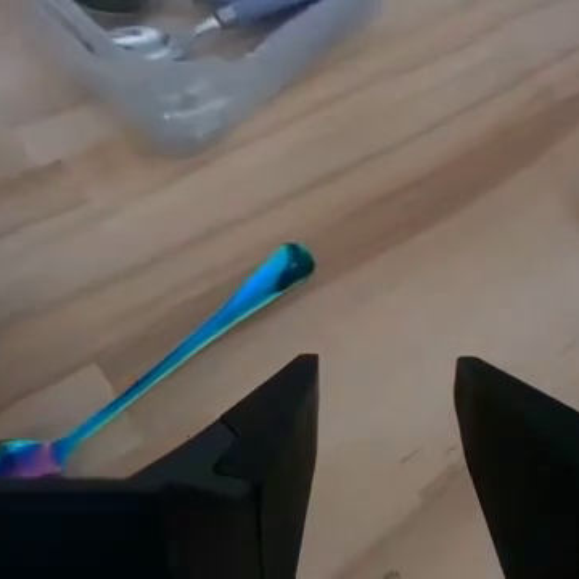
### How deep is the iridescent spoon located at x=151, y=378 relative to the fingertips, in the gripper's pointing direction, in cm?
10.6 centimeters

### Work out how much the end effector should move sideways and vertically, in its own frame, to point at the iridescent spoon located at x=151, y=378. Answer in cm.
left by 9.7 centimeters, down by 5.8 centimeters

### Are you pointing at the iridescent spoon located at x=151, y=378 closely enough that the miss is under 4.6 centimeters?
no

